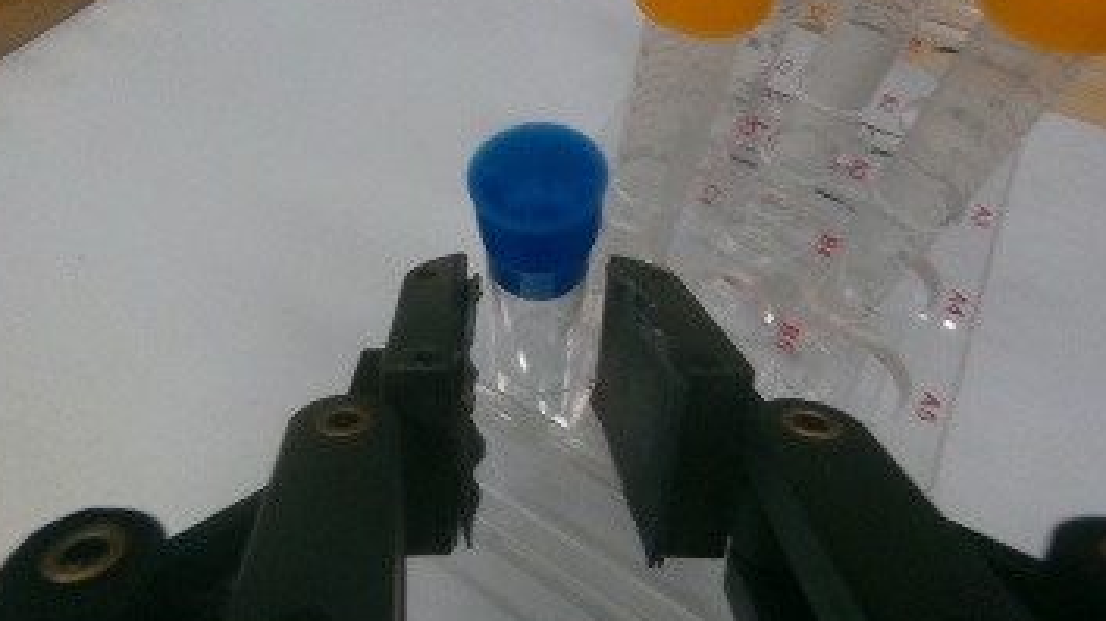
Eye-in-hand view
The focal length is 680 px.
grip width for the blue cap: 1.2 centimetres
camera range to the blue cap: 6.9 centimetres
